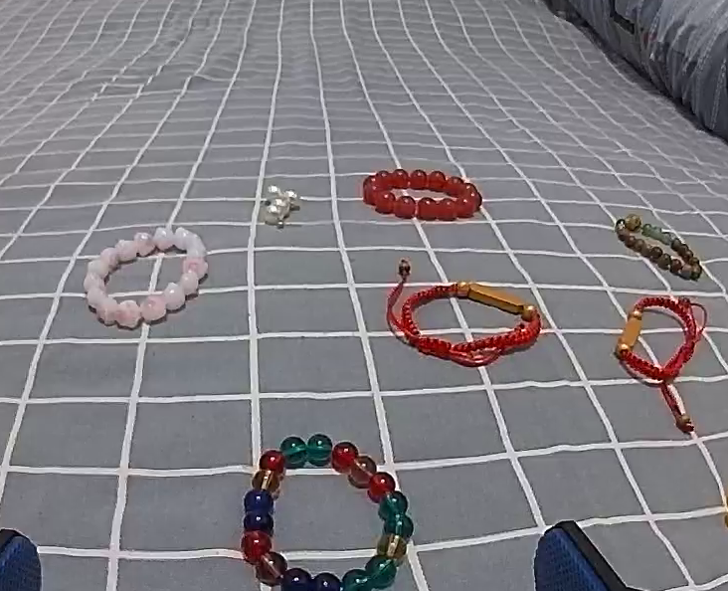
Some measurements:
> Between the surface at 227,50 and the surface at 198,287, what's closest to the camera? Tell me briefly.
The surface at 198,287 is in front.
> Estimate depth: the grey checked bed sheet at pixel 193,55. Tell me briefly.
742 millimetres.
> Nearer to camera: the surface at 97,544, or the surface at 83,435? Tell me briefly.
Looks like the surface at 97,544.
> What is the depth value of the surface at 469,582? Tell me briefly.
I'd say 179 millimetres.
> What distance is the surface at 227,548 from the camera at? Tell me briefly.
Depth: 181 millimetres.
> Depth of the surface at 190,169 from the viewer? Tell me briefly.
That's 427 millimetres.
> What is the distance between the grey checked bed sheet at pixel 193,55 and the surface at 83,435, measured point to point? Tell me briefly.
Straight line: 656 millimetres.
